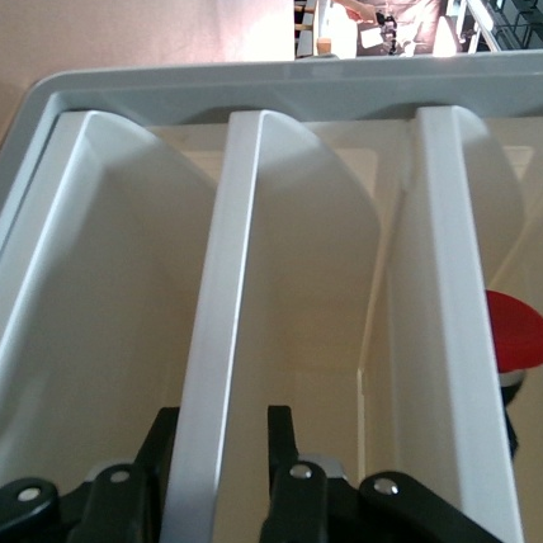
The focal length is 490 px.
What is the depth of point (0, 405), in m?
0.141
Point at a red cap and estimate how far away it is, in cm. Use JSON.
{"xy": [518, 334], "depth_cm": 15.2}
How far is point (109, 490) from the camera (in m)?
0.111
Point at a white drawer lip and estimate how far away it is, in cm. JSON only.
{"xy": [216, 346], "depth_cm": 13.6}
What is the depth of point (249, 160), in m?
0.170
